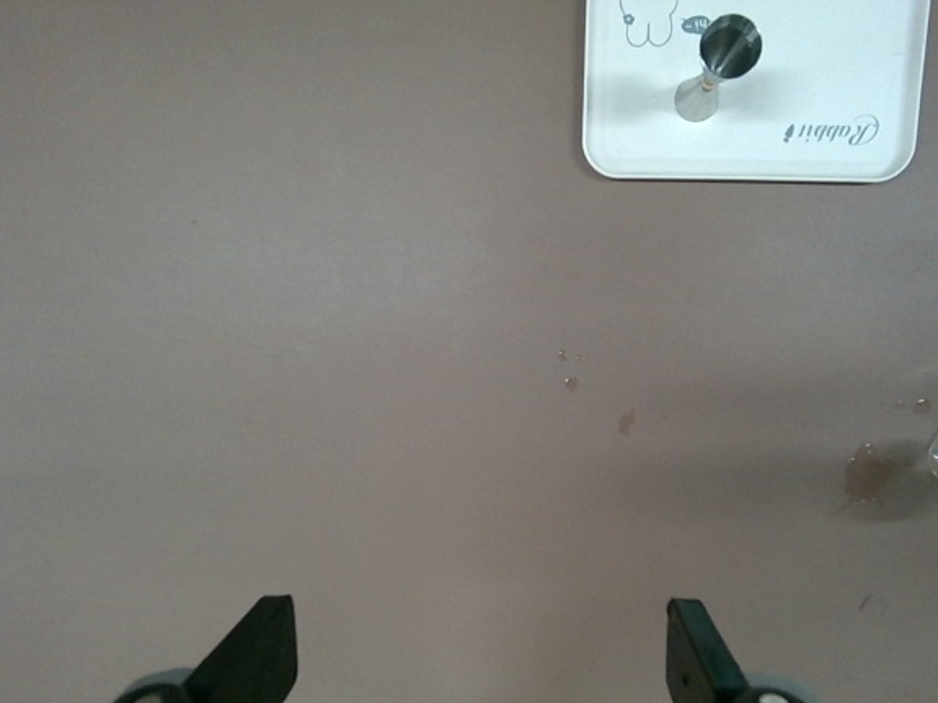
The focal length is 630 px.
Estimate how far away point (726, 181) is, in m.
0.60
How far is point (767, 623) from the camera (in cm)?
65.9
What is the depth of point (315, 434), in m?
0.65
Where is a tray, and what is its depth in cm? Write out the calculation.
Pixel: (909, 98)
Edge pixels: (583, 92), (920, 92)
Size in the image = 920 − 583 = 337 px
Physical size ≈ 31.2 cm
Depth = focal length × physical size ÷ size in the image = 630 × 31.2 ÷ 337 = 58.3 cm
